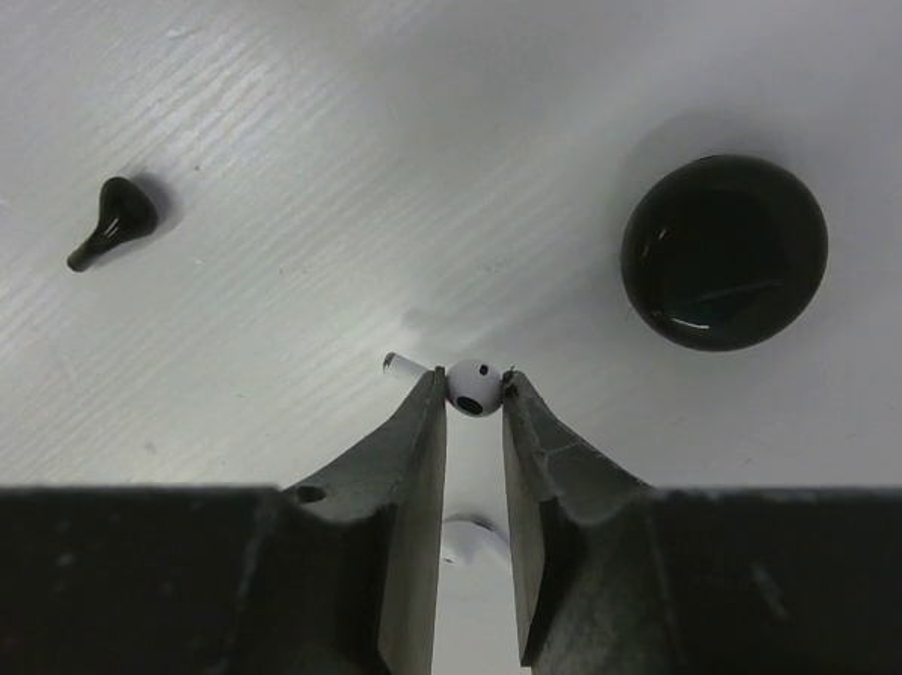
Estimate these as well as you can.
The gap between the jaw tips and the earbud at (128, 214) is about 9.9 cm.
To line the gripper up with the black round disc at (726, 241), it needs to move 5.9 cm to the right.
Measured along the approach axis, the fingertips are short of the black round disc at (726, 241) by 1.8 cm.
